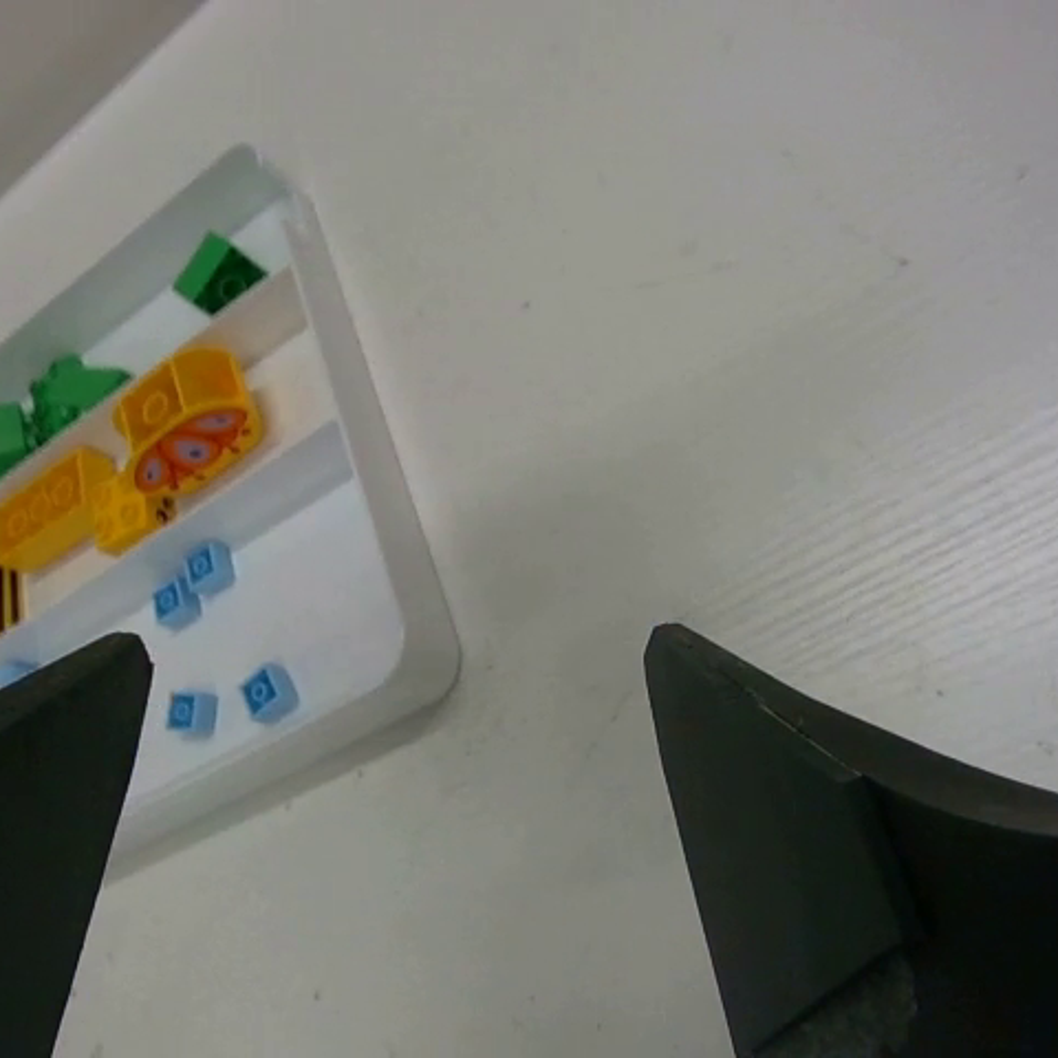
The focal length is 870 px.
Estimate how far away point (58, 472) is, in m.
0.41
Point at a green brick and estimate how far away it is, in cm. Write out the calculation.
Location: (217, 274)
Opposite edges: (197, 303), (240, 249)
Apparent size = √((240 − 197)² + (303 − 249)²) = 69 px
True size ≈ 3.0 cm
Depth = focal length × true size / apparent size = 870 × 3.0 / 69 = 37.8 cm
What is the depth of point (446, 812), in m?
0.28
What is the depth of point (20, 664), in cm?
39.6
